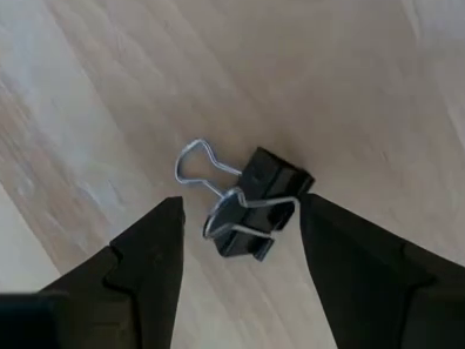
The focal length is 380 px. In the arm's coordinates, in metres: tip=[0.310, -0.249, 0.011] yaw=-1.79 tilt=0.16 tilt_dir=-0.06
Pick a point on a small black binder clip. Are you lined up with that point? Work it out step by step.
Small black binder clip: at (258, 208)
Spot straight below the gripper: (237, 197)
Gap right in the picture: about 0.007 m
Gap up in the picture: about -0.004 m
Picture right, in the arm's axes = (cos(yaw), sin(yaw)) = (cos(-1.79), sin(-1.79)) = (-0.217, -0.976)
Picture up, in the arm's axes = (-sin(yaw), cos(yaw)) = (0.976, -0.217)
Move = gap right * picture right + gap up * picture up = 0.007 * (-0.217, -0.976) + (-0.004) * (0.976, -0.217) = (-0.005, -0.006) m
Goal = tip + move = (0.310, -0.249) + (-0.005, -0.006) = (0.305, -0.255) m
Distance to move = sqrt((-0.005)^2 + (-0.006)^2) = 0.008 m
Lined up (within 0.02 m)? 0.008 < 0.02, so yes
